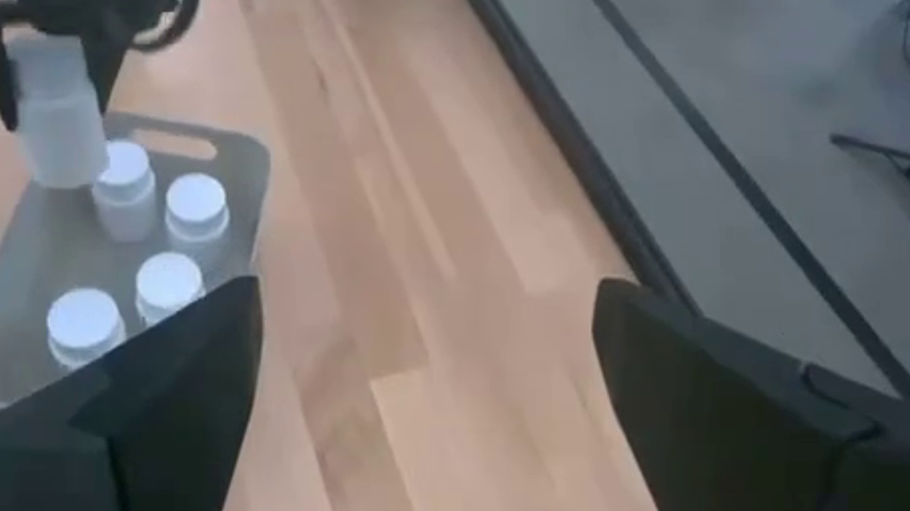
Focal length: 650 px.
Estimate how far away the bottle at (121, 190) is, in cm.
39.8
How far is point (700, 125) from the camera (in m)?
2.019
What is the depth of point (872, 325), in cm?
168.2
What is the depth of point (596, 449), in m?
0.443
